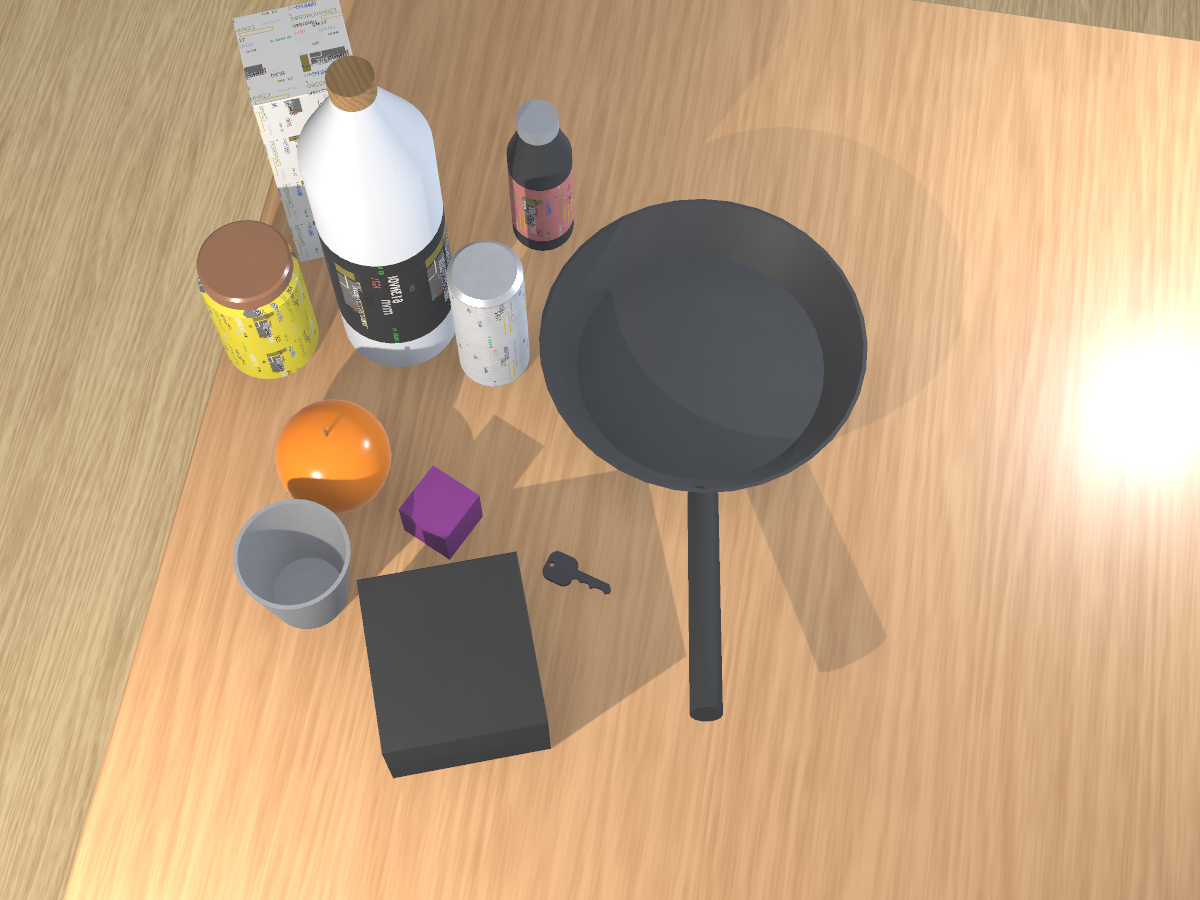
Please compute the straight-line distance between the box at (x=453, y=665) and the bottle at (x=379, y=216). about 0.30 metres
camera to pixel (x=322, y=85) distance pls about 1.20 metres
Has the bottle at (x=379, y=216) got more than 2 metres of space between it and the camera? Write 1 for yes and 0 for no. 0
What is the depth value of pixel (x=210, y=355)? about 2.04 metres
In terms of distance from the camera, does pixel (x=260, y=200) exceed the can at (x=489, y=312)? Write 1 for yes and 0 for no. 1
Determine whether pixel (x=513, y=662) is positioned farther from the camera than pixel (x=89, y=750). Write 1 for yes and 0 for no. 0
